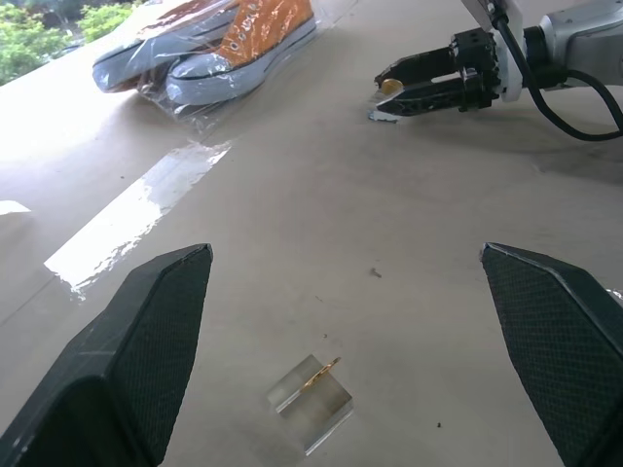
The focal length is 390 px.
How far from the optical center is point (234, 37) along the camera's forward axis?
37.1 cm

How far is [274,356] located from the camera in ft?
0.614

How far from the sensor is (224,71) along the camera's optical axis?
0.354m

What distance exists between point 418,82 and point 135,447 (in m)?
0.320

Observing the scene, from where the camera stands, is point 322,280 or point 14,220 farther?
point 14,220

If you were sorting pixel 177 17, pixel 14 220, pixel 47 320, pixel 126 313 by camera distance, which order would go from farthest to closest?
1. pixel 177 17
2. pixel 14 220
3. pixel 47 320
4. pixel 126 313

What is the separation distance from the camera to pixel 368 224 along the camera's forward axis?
0.244 m

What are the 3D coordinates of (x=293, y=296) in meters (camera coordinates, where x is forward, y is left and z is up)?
(0.212, 0.010, -0.035)

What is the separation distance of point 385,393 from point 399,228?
0.105 m

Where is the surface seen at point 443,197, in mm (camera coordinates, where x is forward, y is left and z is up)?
(253, -87, 23)

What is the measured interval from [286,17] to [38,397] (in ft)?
1.447

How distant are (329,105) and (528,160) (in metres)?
0.182

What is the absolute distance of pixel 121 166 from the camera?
338 mm

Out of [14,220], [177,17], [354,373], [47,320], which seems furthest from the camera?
[177,17]

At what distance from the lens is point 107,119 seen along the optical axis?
407 mm

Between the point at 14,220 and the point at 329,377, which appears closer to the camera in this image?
the point at 329,377

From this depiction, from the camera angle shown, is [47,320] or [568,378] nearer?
[568,378]

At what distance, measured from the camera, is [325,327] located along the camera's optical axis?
0.196 metres

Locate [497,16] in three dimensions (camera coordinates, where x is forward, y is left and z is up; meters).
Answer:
(0.253, -0.125, 0.146)

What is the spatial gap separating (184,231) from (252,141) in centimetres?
11.7

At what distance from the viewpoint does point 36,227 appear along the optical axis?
290 millimetres

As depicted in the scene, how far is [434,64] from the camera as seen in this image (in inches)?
12.05

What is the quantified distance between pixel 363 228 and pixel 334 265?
35 mm
